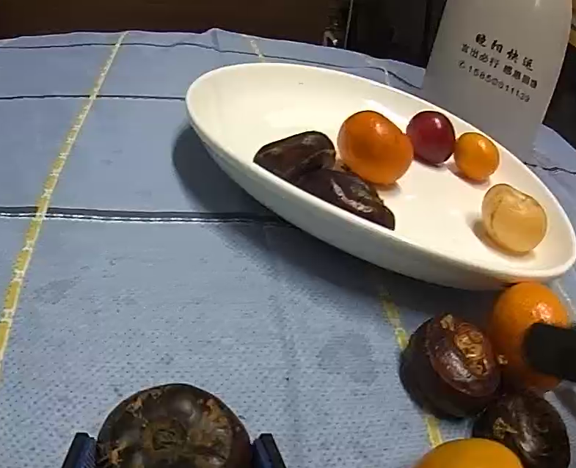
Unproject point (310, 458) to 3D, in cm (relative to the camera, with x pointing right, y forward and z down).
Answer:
(0.9, 12.9, 6.9)

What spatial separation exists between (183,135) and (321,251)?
0.427ft

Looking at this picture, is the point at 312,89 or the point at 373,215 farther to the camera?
the point at 312,89

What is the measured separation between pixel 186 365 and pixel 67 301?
0.05 m

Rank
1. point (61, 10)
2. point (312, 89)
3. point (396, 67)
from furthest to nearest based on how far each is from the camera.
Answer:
point (61, 10), point (396, 67), point (312, 89)

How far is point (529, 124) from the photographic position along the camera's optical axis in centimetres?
41.8

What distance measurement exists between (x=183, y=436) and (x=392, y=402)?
0.279 feet

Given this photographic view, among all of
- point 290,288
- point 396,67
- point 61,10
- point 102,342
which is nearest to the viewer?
point 102,342

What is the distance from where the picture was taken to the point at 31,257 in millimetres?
168

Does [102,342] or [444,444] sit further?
[102,342]

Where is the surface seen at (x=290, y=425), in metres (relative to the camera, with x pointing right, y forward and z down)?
(0.002, 0.137, 0.061)

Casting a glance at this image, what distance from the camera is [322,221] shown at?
0.18 m

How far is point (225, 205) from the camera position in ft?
0.75

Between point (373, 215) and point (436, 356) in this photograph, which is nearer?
point (436, 356)

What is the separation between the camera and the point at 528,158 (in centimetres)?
47.8

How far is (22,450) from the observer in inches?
4.11

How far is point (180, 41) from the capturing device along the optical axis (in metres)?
0.48

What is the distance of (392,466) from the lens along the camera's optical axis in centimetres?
13.4

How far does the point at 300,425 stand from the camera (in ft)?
0.45

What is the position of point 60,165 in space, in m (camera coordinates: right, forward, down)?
(-0.124, 0.230, -0.044)

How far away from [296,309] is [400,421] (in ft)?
0.20

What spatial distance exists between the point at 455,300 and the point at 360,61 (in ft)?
1.43

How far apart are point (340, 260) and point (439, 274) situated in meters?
0.05
